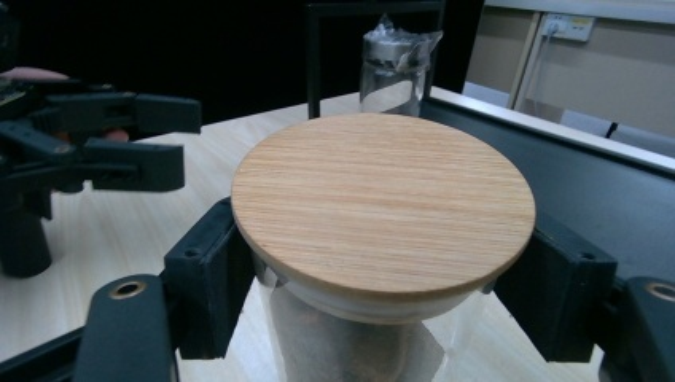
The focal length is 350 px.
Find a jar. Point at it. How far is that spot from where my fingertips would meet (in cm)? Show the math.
Where the fingertips would meet: at (364, 211), depth ≈ 11.2 cm
Jar: at (382, 215), depth ≈ 6.8 cm
Forward = object depth - fingertip depth = 6.8 - 11.2 = -4.4 cm
Right of the fingertips ≈ 0.0 cm
Down from the fingertips ≈ -0.2 cm
Distance = √(forward² + right² + down²) = √((-4.4)² + 0.0² + (-0.2)²) = 4.4 cm
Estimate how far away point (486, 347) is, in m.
0.182
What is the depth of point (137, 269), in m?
0.222
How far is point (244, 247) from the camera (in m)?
0.082
